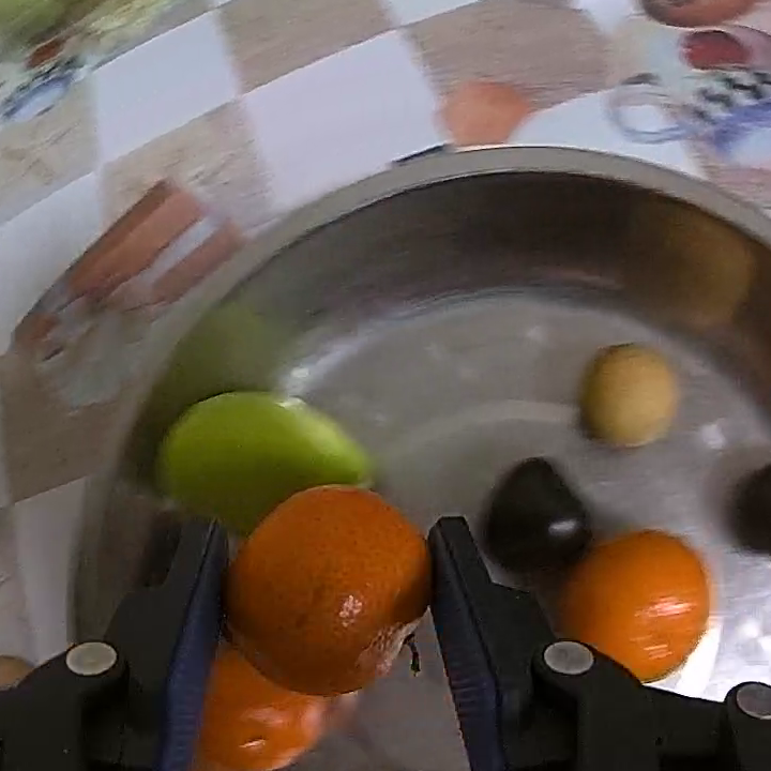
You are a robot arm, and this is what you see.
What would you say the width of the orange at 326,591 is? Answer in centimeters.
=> It's about 3.3cm across.
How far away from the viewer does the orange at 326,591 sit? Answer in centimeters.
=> Maybe 10.4cm.
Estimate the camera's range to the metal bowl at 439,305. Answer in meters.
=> Close to 0.188m.
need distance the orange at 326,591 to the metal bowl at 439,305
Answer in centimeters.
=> Best guess: 10.6cm.
